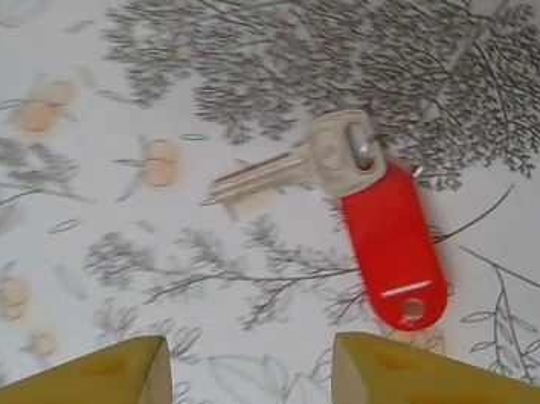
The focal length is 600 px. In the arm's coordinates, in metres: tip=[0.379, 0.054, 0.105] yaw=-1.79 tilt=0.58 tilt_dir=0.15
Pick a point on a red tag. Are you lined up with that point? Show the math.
Red tag: at (388, 243)
Spot straight below the gripper: (315, 279)
Offset right in the picture ≈ 0.021 m
Offset up in the picture ≈ 0.012 m
Picture right, in the arm's axes = (cos(yaw), sin(yaw)) = (cos(-1.79), sin(-1.79)) = (-0.217, -0.976)
Picture up, in the arm's axes = (-sin(yaw), cos(yaw)) = (0.976, -0.217)
Move = offset right × picture right + offset up × picture up = 0.021 × (-0.217, -0.976) + 0.012 × (0.976, -0.217) = (0.007, -0.023) m
Target = tip + move = (0.379, 0.054) + (0.007, -0.023) = (0.386, 0.031) m
Length of the move = √(0.007² + (-0.023)²) = 0.024 m
Lined up (within 0.02 m)? 0.024 ≥ 0.02, so no
